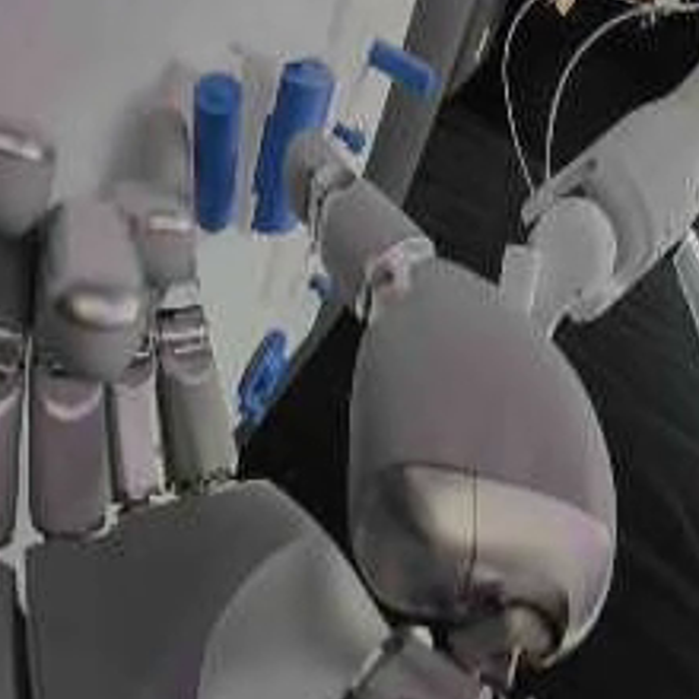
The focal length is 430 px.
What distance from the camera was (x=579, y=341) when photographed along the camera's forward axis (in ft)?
5.280

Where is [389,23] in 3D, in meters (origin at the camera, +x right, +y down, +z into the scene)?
(0.035, -0.175, 0.260)

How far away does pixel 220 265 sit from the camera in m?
0.211

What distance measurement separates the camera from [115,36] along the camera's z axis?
0.279 feet

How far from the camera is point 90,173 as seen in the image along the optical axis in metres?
0.101

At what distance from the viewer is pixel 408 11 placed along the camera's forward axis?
0.945ft

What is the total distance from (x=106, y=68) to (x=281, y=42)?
0.088 metres

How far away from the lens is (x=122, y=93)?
97 millimetres

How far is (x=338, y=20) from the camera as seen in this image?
0.629 feet

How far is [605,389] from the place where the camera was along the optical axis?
1508mm

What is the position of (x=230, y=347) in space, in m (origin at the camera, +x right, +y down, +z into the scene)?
(-0.081, 0.000, 0.286)

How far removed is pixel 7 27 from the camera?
0.189 feet

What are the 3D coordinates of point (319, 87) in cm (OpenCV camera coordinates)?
(-0.9, -7.5, 14.2)
